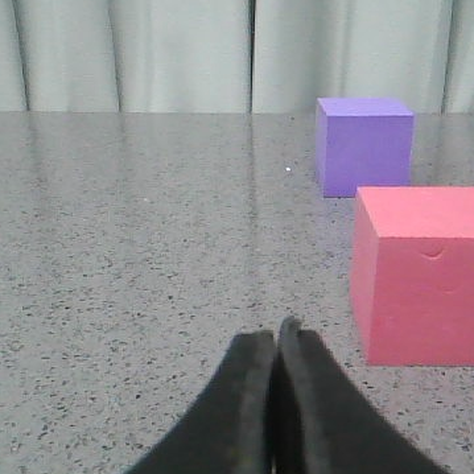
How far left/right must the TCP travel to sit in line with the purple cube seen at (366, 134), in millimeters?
69 millimeters to the right

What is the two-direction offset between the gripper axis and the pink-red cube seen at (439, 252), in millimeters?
67 millimeters to the right, 28 millimeters down

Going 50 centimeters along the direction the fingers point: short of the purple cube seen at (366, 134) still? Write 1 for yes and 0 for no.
0

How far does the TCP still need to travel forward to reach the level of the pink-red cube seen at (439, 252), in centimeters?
around 14 centimeters

